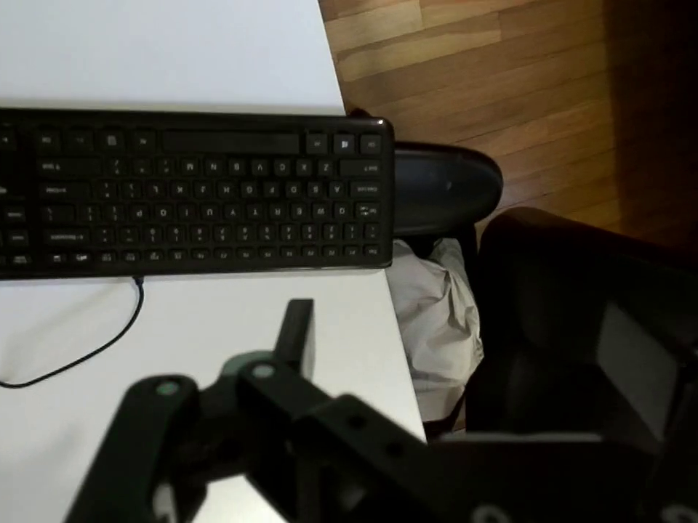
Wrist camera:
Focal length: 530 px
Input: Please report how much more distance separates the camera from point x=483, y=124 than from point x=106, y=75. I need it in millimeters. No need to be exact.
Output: 809 millimeters
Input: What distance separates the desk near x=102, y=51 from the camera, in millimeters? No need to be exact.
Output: 425 millimeters
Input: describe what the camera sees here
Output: A black keyboard with a cable lies on a white table, with a wooden floor, a black armrest-like shape and some crumpled pale fabric beyond the table's edge, and dark gripper parts in the foreground.
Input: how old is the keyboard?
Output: Can't tell from a photo.
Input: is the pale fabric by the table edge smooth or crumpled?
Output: It's crumpled.
